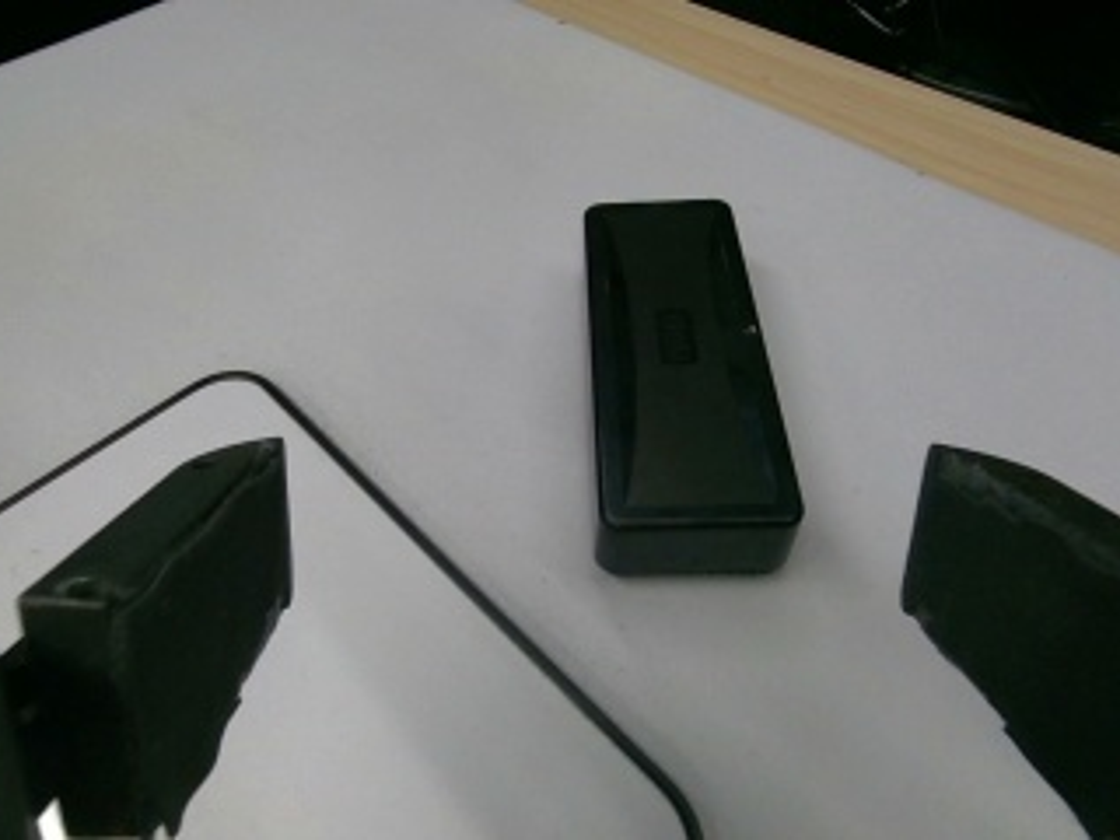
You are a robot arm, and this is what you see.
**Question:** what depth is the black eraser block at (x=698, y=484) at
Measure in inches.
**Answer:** 7.4

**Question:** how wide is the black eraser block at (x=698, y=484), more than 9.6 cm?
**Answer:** No

